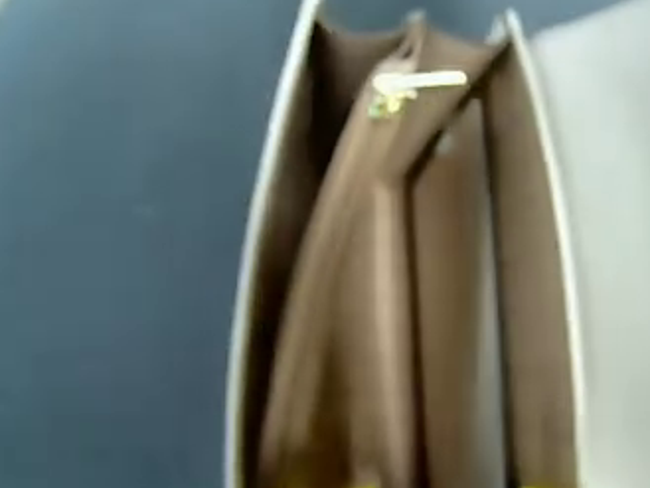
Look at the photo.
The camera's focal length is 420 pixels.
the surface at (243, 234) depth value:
207 mm.
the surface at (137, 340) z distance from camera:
189 mm.
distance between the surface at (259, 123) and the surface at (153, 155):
60 mm.
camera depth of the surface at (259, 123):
225 mm.
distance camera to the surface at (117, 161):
214 mm.
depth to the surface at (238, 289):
199 mm.
